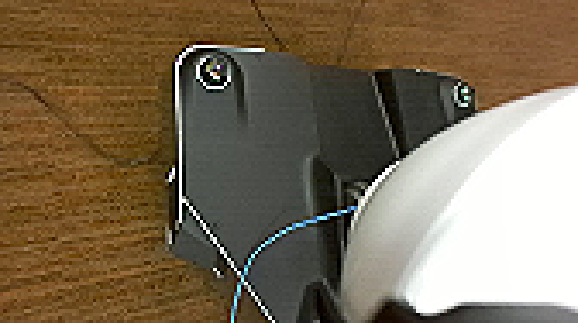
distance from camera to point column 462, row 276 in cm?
approximately 11.7 centimeters
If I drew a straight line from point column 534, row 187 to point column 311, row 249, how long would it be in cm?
approximately 36.8 centimeters
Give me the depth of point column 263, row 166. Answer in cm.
approximately 47.6 centimeters
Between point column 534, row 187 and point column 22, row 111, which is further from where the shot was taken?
point column 22, row 111
